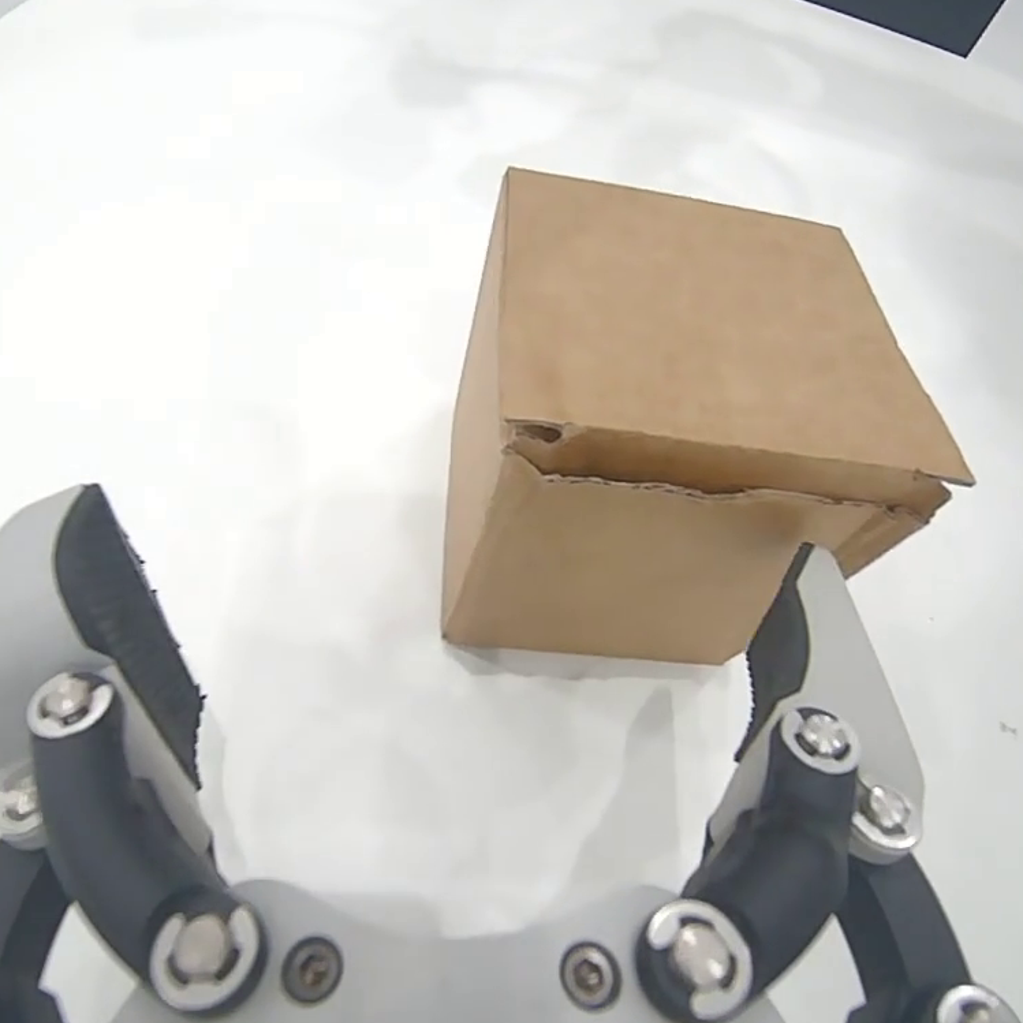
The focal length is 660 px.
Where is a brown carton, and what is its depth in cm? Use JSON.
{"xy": [687, 389], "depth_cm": 11.3}
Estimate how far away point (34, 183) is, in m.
0.246
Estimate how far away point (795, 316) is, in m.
0.129
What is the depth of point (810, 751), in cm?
7.7
